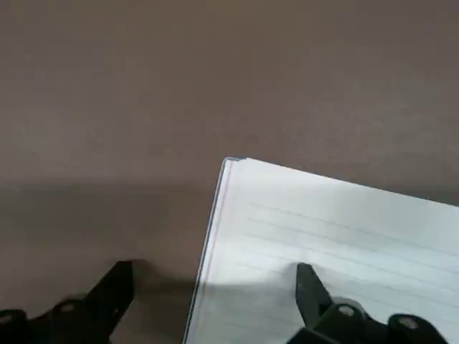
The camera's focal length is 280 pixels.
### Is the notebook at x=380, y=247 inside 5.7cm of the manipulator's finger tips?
no

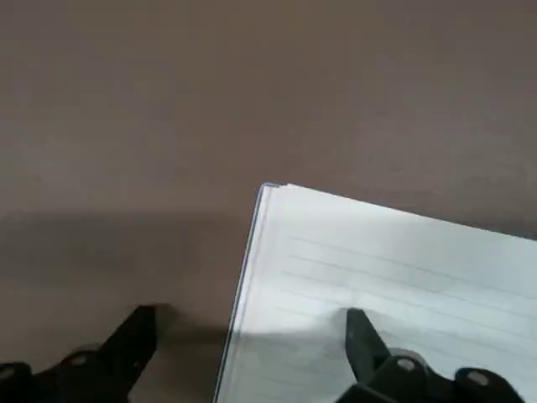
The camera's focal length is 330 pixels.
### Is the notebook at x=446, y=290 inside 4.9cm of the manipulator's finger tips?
no

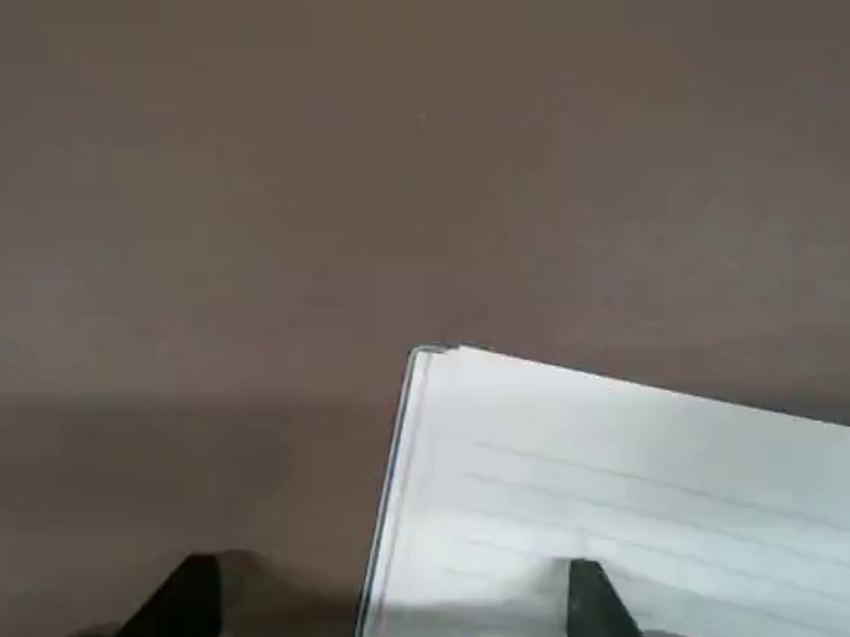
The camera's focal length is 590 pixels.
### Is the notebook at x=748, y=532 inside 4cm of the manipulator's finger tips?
no

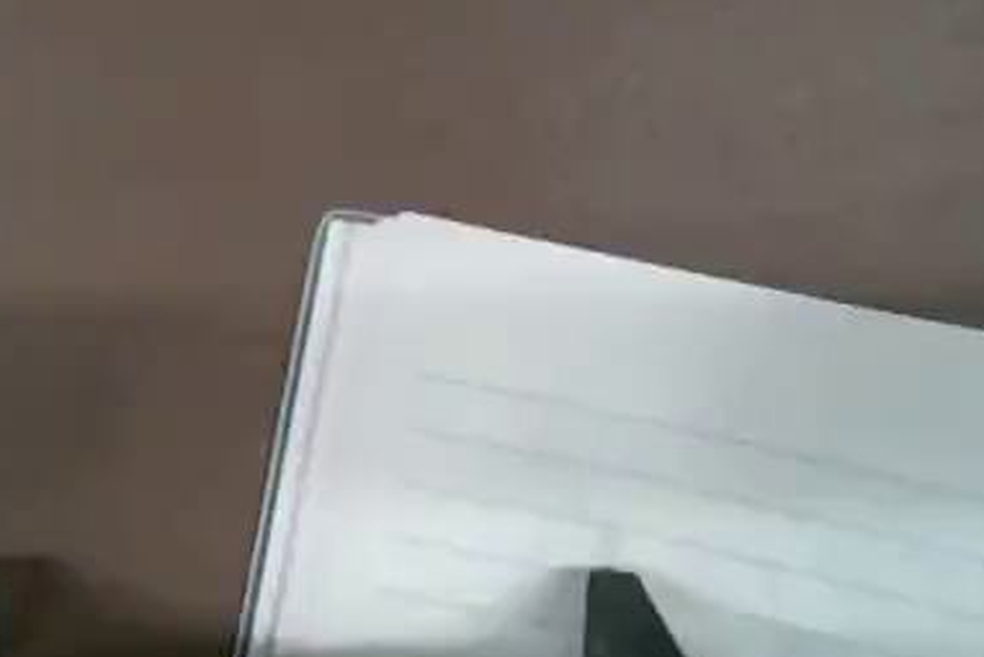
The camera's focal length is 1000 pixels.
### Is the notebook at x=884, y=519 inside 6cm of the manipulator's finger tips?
no

